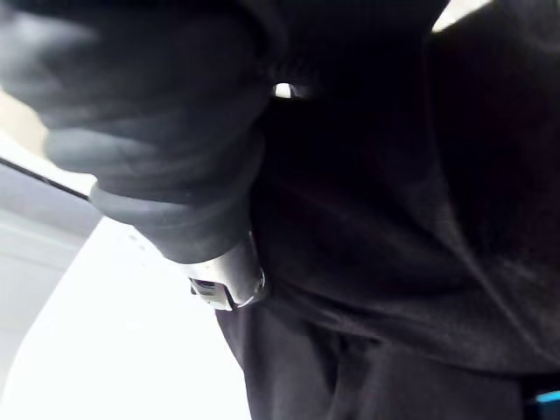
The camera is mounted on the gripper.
Find the distance between point (458,276) and the camera.
A) 4.2 cm
B) 8.3 cm
-> B) 8.3 cm
Which object has the greater depth, point (392,388) or point (240,203)?
A) point (392,388)
B) point (240,203)
-> A) point (392,388)
Can you see whether point (537,217) or point (277,376) is farther from the camera?
A) point (537,217)
B) point (277,376)
-> B) point (277,376)
For the log: distance between point (537,217) and point (392,388)?
A) 7.1 cm
B) 4.5 cm
-> A) 7.1 cm
Point (458,276) is how far from point (330,381)?
A) 6.2 cm
B) 13.2 cm
C) 60.7 cm
D) 28.3 cm
-> A) 6.2 cm
What's the straight distance from point (277,376) over to point (240,203)?
A) 8.8 cm
B) 17.0 cm
C) 4.6 cm
-> A) 8.8 cm
Point (288,353) is how far from the camera?
A) 108.5 cm
B) 23.8 cm
C) 50.8 cm
D) 11.1 cm
-> D) 11.1 cm
